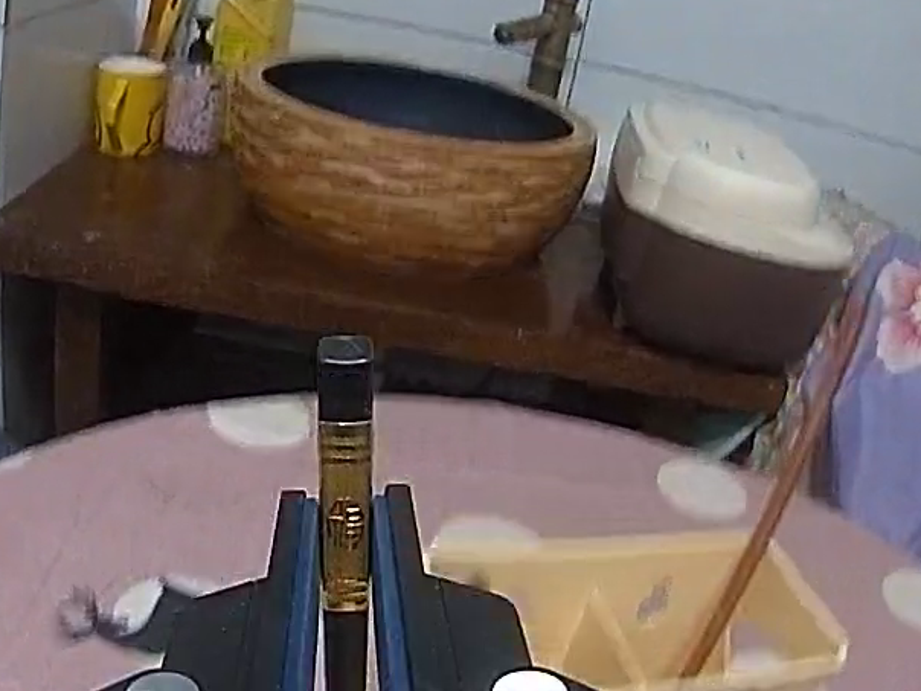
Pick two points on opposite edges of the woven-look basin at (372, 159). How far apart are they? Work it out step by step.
Real span ~ 34.9 cm
Edge pixels: (230, 132), (578, 200)
Apparent span = sqrt((578 - 230)**2 + (200 - 132)**2) = 355 px
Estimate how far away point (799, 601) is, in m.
0.298
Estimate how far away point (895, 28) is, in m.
1.128
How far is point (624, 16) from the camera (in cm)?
117.3
